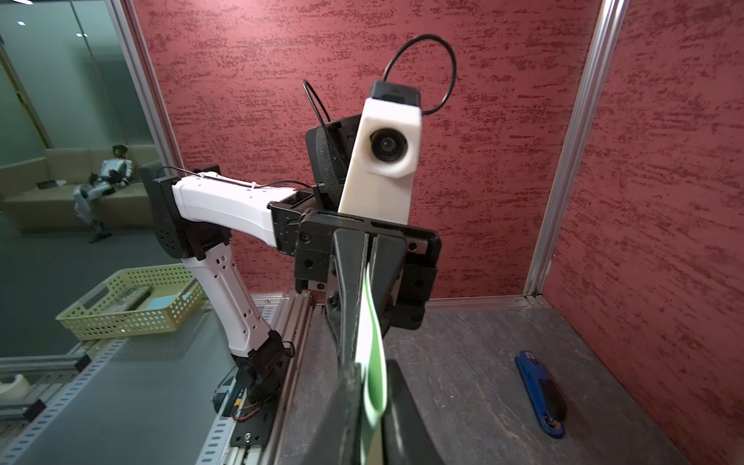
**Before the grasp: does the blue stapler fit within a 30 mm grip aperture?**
no

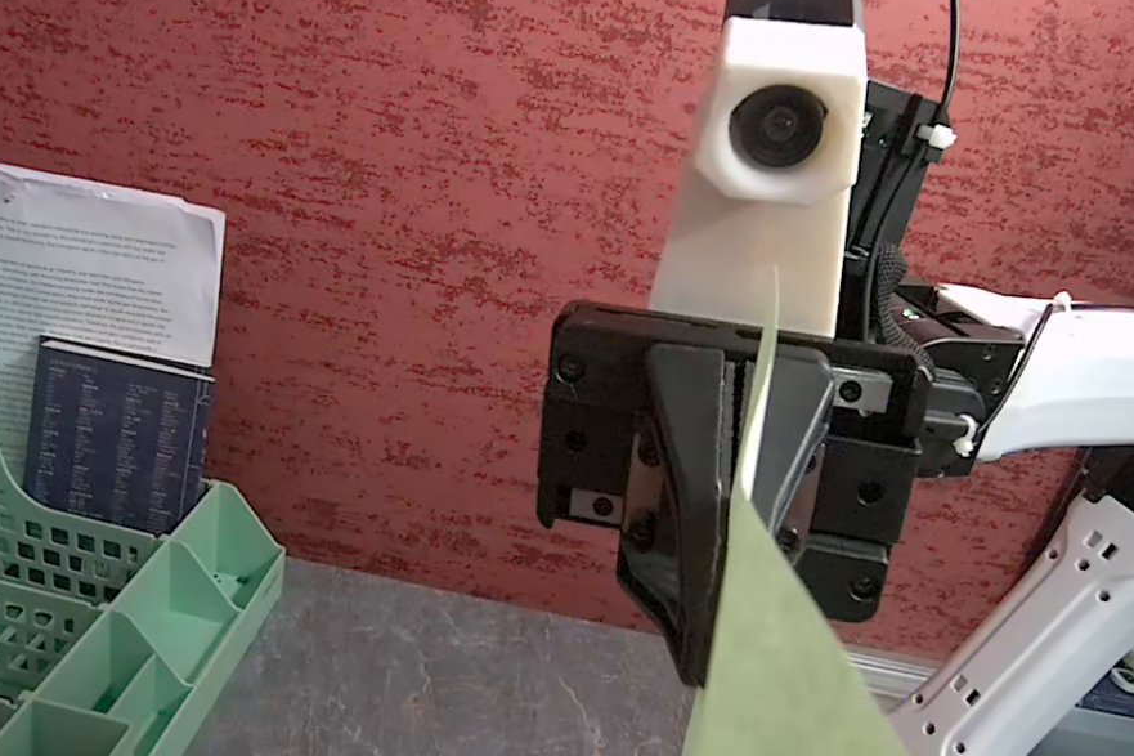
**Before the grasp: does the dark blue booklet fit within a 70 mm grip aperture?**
no

